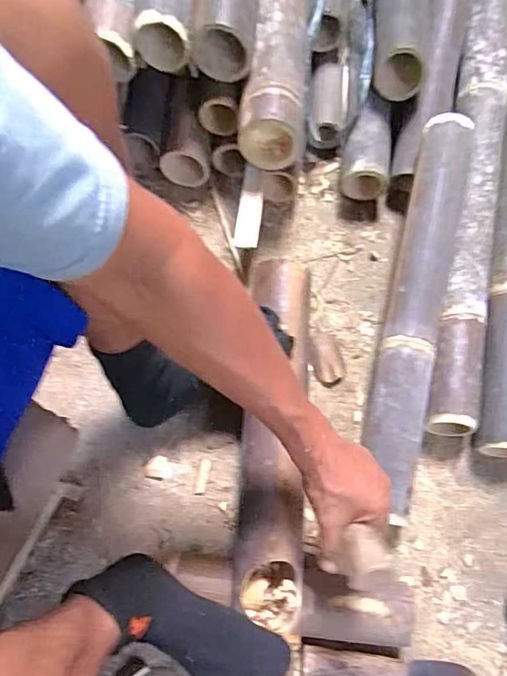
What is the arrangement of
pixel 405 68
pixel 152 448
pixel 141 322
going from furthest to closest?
1. pixel 405 68
2. pixel 152 448
3. pixel 141 322

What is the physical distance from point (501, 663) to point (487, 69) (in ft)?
2.768

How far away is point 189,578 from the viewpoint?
1.738 ft

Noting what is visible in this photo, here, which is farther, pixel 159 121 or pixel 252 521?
pixel 159 121

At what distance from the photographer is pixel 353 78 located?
78.8cm

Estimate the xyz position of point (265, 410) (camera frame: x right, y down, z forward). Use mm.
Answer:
(11, 68, 400)

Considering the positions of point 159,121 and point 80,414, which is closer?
point 80,414

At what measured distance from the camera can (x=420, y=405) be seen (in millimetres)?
575

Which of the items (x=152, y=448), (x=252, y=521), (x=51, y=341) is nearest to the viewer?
(x=51, y=341)

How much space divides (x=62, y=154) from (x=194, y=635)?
43.2 cm

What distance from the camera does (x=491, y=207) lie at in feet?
2.266

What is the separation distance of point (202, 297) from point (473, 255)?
471 mm

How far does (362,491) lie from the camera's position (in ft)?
1.414

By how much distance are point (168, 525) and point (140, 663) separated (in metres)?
0.172

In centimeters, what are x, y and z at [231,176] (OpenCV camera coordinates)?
(-3.1, -23.4, 80.6)

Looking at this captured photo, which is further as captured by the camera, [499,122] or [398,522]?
[499,122]

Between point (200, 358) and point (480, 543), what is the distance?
0.476 m

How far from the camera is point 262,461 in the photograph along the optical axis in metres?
0.538

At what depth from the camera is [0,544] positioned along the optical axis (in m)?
0.478

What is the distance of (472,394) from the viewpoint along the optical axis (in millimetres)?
592

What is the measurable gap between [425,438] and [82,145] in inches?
21.34

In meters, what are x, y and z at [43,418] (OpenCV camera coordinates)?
(-0.226, 0.095, 0.517)

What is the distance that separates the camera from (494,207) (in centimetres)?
69.9
